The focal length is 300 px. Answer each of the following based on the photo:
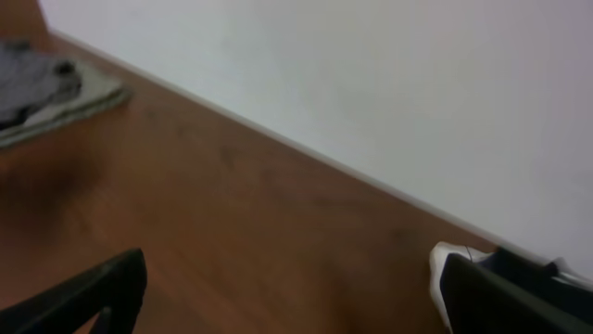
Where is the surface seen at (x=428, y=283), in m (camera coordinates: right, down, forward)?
(0.185, 0.161, 0.410)

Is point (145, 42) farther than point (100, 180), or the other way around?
point (145, 42)

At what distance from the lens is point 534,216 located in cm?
42.8

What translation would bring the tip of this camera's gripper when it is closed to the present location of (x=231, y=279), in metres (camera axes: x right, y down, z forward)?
(-0.078, 0.107, 0.278)

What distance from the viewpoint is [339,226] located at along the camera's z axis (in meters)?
0.46

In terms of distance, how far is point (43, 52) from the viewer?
28.60 inches

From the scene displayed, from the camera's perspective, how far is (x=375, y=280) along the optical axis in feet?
1.31

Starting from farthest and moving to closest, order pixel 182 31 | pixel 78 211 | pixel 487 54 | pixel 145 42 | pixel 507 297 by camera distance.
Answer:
pixel 145 42 > pixel 182 31 > pixel 78 211 > pixel 487 54 > pixel 507 297

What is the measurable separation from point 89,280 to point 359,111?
453 mm

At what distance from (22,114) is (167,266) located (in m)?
0.40

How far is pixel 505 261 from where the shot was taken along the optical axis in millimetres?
357

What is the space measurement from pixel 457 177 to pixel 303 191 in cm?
24.0

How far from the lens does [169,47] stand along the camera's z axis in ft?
2.06

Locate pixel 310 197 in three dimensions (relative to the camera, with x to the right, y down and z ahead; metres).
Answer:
(0.028, 0.052, 0.497)

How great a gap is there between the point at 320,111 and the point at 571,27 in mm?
324

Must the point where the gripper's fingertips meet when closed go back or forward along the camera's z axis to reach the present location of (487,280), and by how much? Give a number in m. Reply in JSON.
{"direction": "back", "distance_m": 0.020}

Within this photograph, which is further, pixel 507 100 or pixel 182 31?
pixel 182 31

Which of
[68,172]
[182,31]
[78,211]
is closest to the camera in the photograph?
[78,211]

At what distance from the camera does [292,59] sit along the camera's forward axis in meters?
0.49

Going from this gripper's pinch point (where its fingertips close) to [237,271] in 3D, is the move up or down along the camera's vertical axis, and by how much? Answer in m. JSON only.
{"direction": "down", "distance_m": 0.100}

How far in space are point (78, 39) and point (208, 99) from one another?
451mm

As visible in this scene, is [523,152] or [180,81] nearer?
[523,152]

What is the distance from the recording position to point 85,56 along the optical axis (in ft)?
2.43

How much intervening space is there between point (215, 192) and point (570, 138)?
478mm

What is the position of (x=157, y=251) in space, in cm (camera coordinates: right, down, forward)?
(-17.5, 11.1, 38.6)

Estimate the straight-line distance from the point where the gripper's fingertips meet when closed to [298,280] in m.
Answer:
0.31

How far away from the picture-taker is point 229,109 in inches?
24.89
